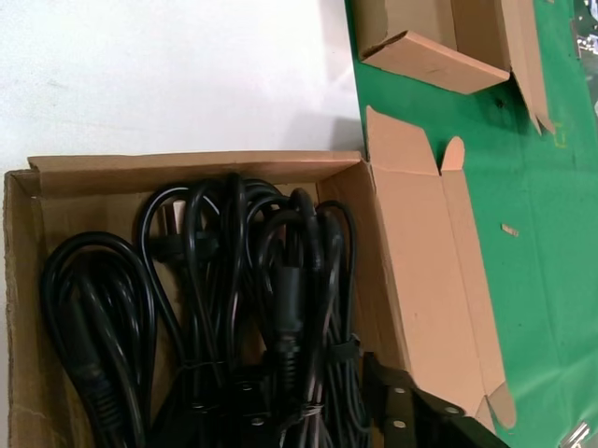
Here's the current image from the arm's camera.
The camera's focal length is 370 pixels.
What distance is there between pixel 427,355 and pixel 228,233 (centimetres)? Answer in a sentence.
In the real scene, pixel 427,355 and pixel 228,233 are separated by 21.1 centimetres, point to point.
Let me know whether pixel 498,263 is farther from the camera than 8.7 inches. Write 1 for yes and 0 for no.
1
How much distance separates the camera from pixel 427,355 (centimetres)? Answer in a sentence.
The camera is separated from pixel 427,355 by 30.5 centimetres.
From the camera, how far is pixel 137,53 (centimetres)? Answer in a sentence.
The range from the camera to pixel 137,53 is 21.4 centimetres.
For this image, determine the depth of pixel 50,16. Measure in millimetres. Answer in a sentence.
The estimated depth of pixel 50,16 from the camera is 190 millimetres.
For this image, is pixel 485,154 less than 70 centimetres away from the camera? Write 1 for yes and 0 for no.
1
